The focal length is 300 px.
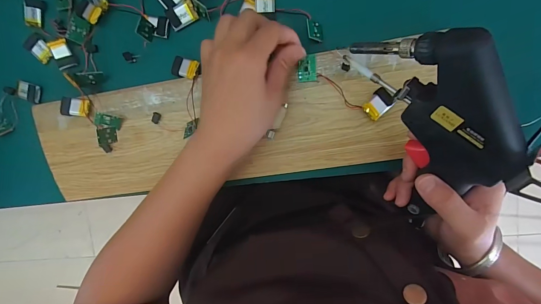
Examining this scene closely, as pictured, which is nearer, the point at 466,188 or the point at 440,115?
the point at 440,115

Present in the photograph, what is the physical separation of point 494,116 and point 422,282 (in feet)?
0.438

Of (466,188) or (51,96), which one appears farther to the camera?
(51,96)

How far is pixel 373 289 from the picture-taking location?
241 millimetres

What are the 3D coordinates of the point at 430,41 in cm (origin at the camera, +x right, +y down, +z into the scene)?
(9.9, -6.9, 18.5)

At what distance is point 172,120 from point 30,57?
18.6 cm

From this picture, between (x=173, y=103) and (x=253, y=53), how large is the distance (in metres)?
0.130

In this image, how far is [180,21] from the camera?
32.8 centimetres

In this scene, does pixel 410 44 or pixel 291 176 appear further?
pixel 291 176

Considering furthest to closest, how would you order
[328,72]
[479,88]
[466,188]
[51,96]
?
[51,96]
[328,72]
[466,188]
[479,88]

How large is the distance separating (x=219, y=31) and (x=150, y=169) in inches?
6.90

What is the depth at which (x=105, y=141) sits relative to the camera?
31.6cm

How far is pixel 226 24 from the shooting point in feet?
0.886

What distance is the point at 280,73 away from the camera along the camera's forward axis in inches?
10.84

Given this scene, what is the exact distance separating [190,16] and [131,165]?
180 millimetres

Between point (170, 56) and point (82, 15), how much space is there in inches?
4.19

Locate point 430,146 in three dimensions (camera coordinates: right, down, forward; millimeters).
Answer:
(125, -4, 230)

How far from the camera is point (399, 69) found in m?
0.296

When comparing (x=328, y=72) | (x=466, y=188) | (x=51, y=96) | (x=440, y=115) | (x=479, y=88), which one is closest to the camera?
(x=479, y=88)

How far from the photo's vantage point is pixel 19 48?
353 mm

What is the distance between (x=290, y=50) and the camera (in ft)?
0.912

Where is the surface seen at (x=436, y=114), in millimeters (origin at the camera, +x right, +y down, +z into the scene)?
(116, -26, 208)

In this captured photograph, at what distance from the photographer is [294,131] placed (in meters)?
0.318
